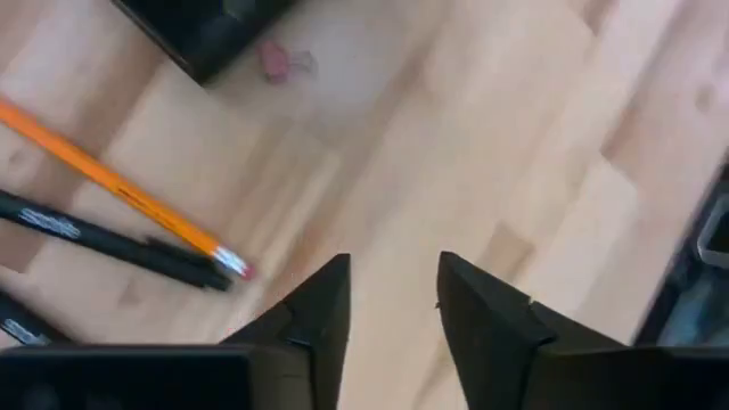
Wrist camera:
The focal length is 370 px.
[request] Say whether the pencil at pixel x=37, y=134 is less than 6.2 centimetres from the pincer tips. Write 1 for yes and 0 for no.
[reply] 0
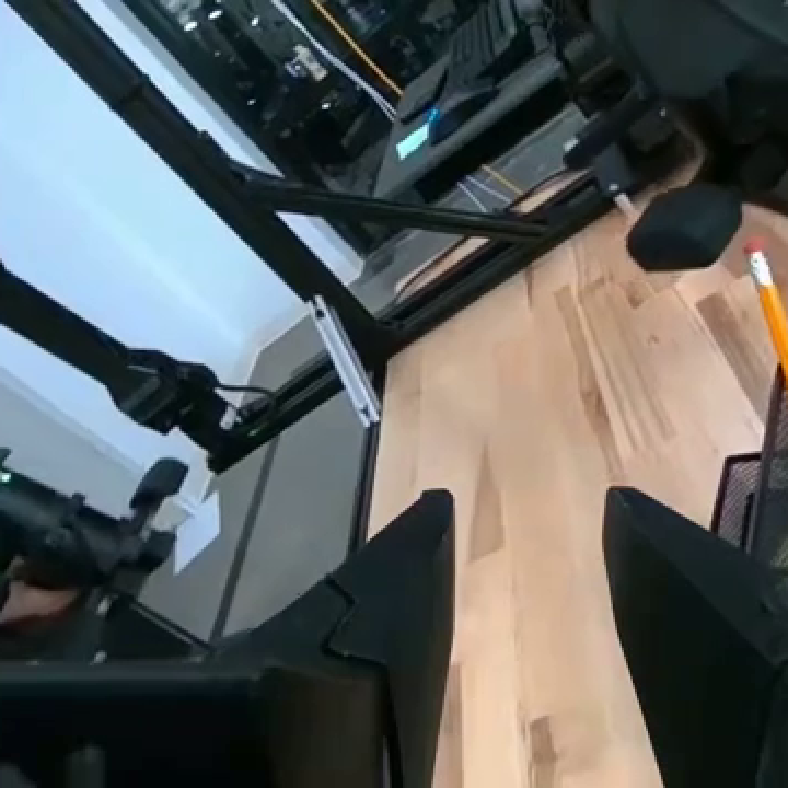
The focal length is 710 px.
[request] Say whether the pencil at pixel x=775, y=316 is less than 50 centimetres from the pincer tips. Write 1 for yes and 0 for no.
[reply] 1
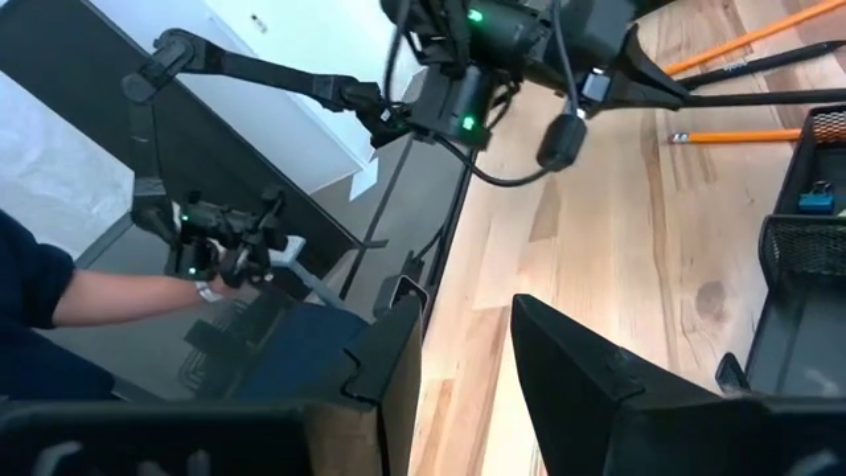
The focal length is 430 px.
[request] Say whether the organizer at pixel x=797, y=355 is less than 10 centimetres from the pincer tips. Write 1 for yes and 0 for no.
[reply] 0
